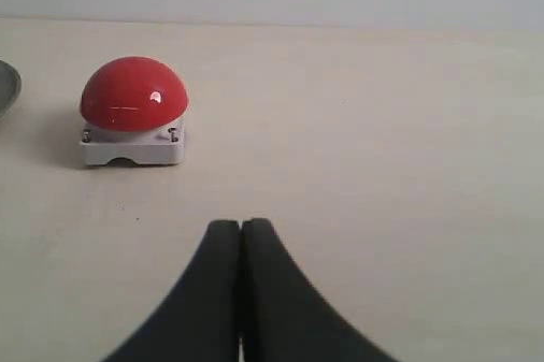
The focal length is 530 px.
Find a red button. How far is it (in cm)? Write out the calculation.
Position in the image: (134, 93)
Edges: (82, 93), (186, 93)
Span in the image = 186 - 82 = 104 px
True span ≈ 8.2 cm
Distance = focal length × true span / span in the image = 530 × 8.2 / 104 = 41.8 cm
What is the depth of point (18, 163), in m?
0.447
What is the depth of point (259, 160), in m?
0.449
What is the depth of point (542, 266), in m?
0.349
